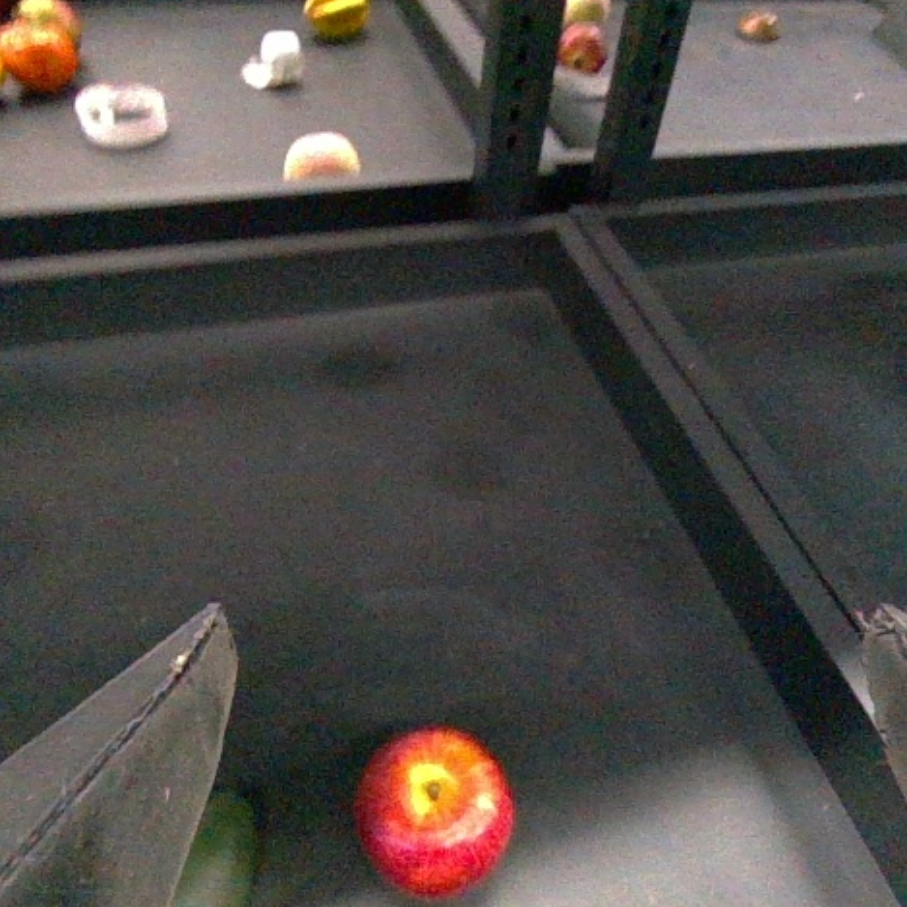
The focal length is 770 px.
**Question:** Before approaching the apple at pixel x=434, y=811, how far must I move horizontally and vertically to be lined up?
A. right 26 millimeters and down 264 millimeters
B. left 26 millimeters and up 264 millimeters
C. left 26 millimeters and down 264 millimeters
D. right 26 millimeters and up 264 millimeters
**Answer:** C.

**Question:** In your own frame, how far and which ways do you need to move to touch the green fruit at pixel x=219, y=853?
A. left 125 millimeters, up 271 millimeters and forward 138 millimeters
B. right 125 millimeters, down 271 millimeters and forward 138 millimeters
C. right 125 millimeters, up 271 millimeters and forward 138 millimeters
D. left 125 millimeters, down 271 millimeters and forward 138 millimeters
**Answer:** D.

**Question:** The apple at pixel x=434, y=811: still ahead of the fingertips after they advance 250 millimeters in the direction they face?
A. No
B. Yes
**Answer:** A.

